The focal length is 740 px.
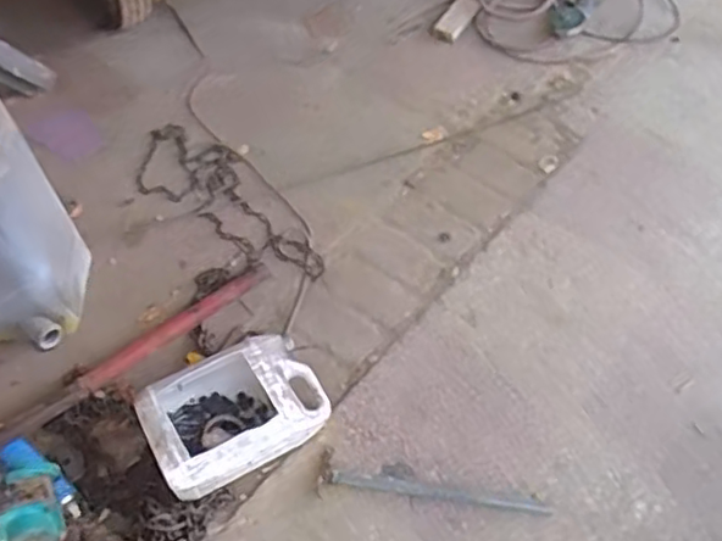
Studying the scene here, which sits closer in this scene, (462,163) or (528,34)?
(462,163)

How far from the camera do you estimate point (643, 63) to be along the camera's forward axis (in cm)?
208.9

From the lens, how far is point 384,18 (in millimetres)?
2250

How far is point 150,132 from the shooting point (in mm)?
2080

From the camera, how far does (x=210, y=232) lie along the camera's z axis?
1.83 meters

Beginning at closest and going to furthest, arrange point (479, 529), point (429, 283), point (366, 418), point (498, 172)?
point (479, 529) → point (366, 418) → point (429, 283) → point (498, 172)

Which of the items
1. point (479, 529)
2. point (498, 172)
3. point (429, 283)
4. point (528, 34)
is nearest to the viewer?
point (479, 529)

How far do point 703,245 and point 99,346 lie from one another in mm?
1423

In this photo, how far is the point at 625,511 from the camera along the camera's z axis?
1.39 metres

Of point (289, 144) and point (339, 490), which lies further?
point (289, 144)

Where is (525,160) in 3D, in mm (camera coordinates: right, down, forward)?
(426, -287, 1911)

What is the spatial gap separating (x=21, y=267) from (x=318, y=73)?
1034 millimetres

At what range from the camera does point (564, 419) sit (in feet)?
4.87

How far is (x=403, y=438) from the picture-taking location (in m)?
1.50

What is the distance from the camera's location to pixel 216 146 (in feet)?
6.62

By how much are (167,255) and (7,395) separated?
1.548 ft

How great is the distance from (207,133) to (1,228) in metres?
0.77

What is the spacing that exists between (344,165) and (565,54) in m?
0.74

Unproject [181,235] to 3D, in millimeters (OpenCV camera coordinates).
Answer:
(-446, -86, 1825)

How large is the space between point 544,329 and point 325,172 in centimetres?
70.9

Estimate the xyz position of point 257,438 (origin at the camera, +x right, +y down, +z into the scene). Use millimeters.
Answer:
(-192, 312, 1370)

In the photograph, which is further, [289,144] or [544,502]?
[289,144]

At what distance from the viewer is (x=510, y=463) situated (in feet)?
4.77
